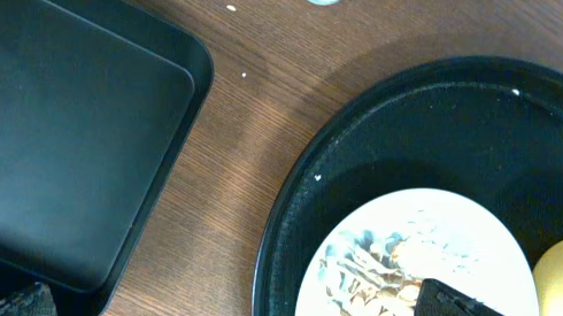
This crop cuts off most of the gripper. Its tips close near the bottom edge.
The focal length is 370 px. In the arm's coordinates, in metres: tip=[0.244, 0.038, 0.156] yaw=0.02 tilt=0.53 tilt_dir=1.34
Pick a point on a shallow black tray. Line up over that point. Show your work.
Shallow black tray: pixel (481, 128)
Where the gripper would land: (201, 231)
Error right in the image ≈ 0.221 m
Error up in the image ≈ 0.081 m
Image right, in the arm's axes = (cos(yaw), sin(yaw)) = (cos(0.02), sin(0.02)) = (1.000, 0.020)
Image up, in the arm's axes = (-sin(yaw), cos(yaw)) = (-0.020, 1.000)
Move = error right × image right + error up × image up = 0.221 × (1.000, 0.020) + 0.081 × (-0.020, 1.000) = (0.219, 0.085) m
New position = tip + move = (0.244, 0.038) + (0.219, 0.085) = (0.463, 0.123) m
Length of the move = √(0.219² + 0.085²) = 0.235 m
Lined up already (within 0.02 m)? 0.235 ≥ 0.02, so no
